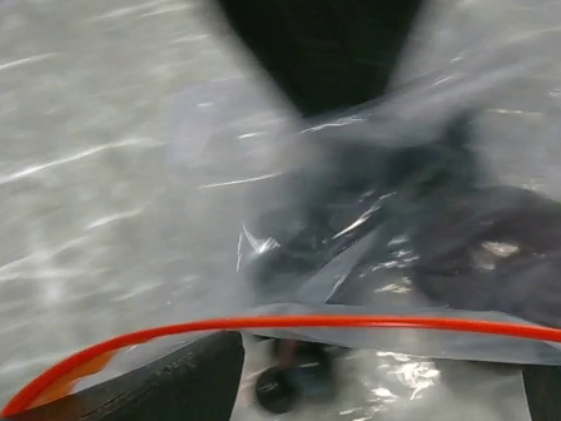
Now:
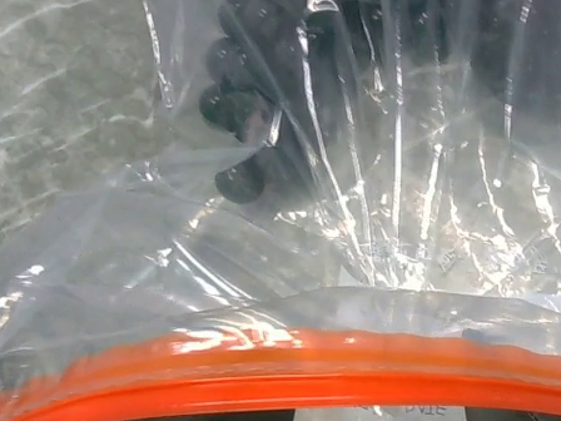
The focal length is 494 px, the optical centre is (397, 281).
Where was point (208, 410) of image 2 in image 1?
on the gripper
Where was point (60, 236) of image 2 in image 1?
hidden
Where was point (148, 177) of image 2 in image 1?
hidden
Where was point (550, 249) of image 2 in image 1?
out of view
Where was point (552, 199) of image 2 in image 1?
out of view
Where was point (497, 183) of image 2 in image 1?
out of view
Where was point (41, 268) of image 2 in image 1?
out of view
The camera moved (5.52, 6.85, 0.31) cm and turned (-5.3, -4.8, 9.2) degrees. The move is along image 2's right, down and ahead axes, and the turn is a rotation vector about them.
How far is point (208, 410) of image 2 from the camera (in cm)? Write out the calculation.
In image 1: it moves with the camera, so can't triangulate
Depth ~ 8.6 cm
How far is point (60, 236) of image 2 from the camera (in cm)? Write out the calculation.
In image 1: hidden, so can't triangulate
Depth ~ 21.9 cm
